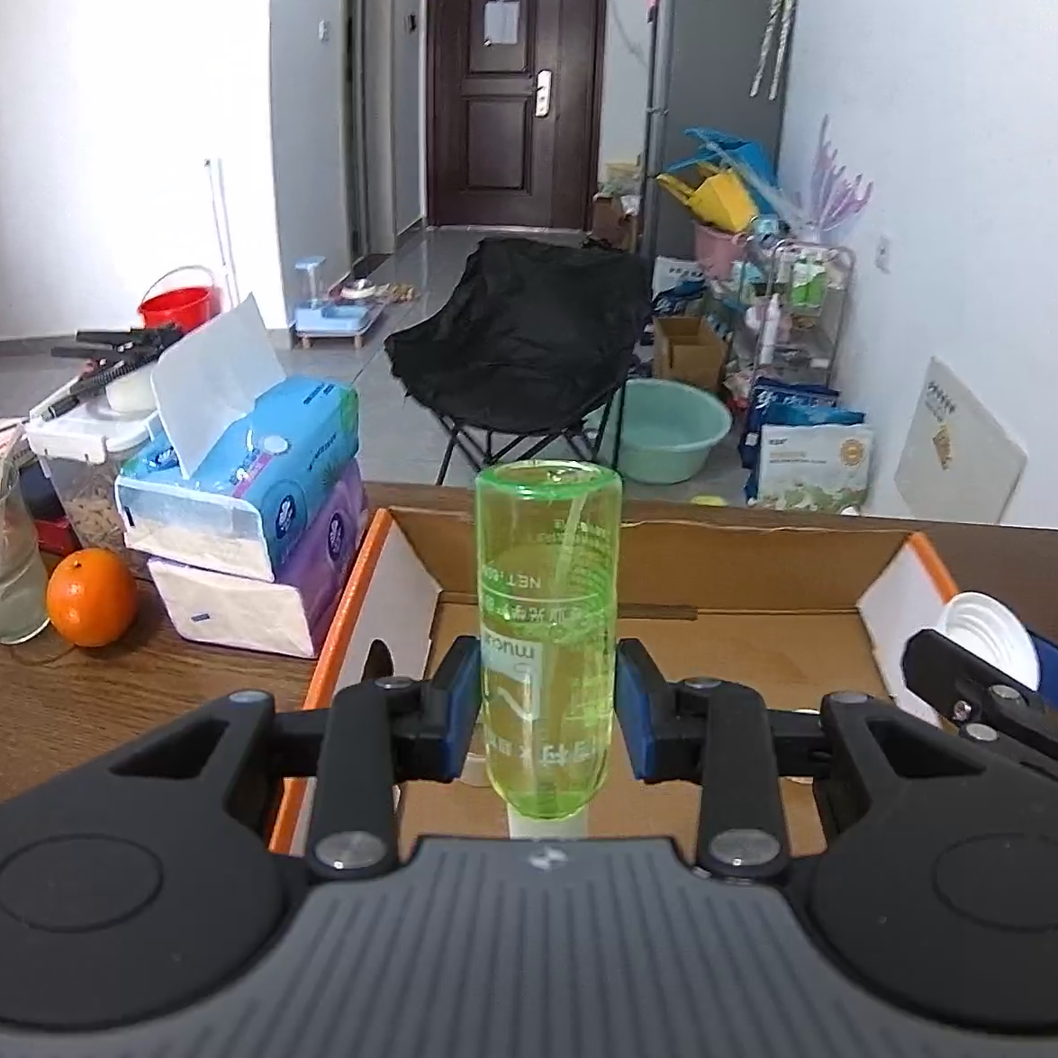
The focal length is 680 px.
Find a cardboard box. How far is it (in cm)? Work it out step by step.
Location: (691, 352)
Edges: (655, 353), (727, 355)
Span in the image = √((727 − 655)² + (355 − 353)²) = 72 px
Real span ≈ 23.5 cm
Depth = focal length × real span / span in the image = 680 × 23.5 / 72 = 221.9 cm
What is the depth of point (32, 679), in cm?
32.6
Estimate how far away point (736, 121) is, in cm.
243.2
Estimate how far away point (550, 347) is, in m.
1.614
